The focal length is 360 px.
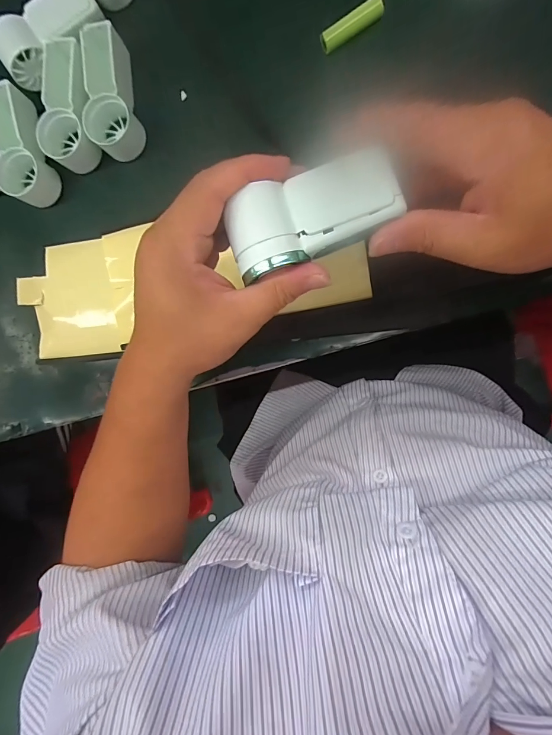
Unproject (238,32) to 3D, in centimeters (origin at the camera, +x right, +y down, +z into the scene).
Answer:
(-3.0, -27.2, 29.5)

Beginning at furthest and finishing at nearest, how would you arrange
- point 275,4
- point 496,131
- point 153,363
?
point 275,4
point 153,363
point 496,131

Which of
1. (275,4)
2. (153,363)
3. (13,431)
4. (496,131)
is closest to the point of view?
(496,131)

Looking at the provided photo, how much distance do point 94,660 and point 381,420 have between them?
0.258 metres

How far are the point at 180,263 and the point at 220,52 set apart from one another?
24.0 cm

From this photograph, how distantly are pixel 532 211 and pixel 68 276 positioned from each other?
1.162 feet

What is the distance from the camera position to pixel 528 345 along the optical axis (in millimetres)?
954

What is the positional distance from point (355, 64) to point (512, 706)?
1.356ft

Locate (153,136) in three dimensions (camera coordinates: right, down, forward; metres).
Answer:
(-0.109, -0.206, 0.325)

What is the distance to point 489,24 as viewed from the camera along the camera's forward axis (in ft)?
0.924

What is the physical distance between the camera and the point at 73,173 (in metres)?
0.332

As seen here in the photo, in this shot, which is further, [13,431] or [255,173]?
[13,431]

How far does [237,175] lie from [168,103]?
0.678ft

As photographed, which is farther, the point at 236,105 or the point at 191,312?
the point at 236,105

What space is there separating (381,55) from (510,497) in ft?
1.163

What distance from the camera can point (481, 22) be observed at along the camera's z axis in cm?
28.2

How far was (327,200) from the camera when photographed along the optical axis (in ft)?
0.631

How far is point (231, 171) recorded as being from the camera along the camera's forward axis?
179 millimetres

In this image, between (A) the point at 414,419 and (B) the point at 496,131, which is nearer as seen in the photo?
(B) the point at 496,131

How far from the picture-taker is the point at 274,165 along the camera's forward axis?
186 mm

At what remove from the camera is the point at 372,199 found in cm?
18.7

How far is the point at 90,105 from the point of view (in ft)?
0.966

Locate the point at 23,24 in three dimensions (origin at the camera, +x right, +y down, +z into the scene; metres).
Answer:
(-0.208, -0.283, 0.300)
